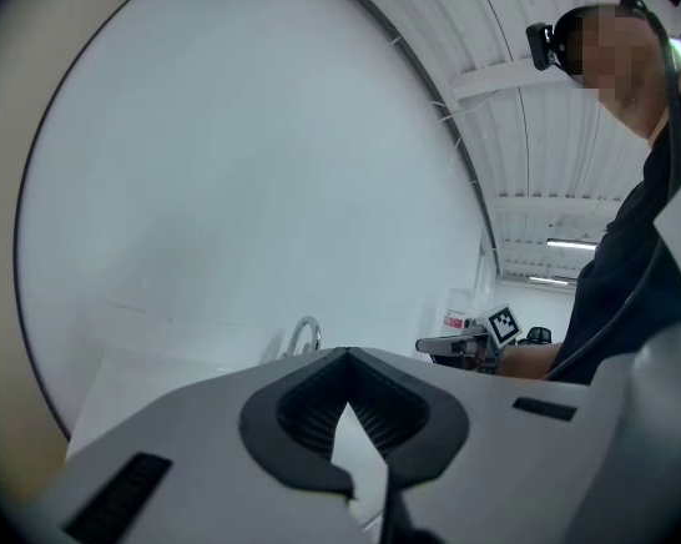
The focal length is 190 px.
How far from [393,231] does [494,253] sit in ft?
15.904

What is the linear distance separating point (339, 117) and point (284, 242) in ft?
1.843

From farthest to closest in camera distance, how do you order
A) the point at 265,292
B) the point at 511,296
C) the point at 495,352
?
1. the point at 511,296
2. the point at 265,292
3. the point at 495,352

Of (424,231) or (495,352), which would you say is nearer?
(495,352)

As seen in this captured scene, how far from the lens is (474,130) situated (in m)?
1.343

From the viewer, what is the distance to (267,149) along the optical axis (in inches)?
19.30

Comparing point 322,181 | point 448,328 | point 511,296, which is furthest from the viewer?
point 511,296

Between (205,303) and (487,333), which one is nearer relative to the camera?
(487,333)

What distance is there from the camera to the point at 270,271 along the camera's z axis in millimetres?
568

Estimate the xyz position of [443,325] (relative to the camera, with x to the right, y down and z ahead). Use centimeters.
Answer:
(68.6, 36.5, 116.2)

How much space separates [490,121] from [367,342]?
2224mm

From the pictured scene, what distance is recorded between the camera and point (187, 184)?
0.377 metres

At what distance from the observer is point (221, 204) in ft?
1.458

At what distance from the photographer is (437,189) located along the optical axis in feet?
4.183

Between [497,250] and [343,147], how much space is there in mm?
4789

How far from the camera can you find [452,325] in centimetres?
108.8

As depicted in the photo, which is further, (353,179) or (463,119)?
(463,119)

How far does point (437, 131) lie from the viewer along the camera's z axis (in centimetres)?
122.7

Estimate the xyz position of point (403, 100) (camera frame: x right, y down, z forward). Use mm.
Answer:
(395, -1081, 891)

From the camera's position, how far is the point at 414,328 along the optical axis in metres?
1.292

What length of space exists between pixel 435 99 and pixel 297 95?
1415 mm

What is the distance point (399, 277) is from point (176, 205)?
1.031 m

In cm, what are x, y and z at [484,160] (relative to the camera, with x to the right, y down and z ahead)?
(170.8, -130.0, 168.1)
